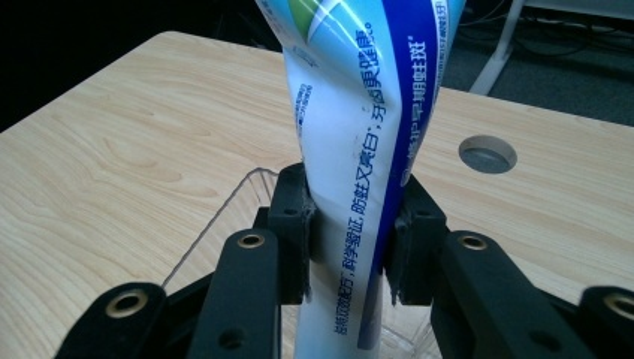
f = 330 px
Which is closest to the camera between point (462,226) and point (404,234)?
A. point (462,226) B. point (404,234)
B.
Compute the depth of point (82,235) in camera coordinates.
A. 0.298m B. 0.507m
A.
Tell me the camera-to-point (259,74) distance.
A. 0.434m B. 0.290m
A.
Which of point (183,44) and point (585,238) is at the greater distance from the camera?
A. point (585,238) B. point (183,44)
B.
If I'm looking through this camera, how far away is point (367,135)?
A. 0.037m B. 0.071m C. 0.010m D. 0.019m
B.
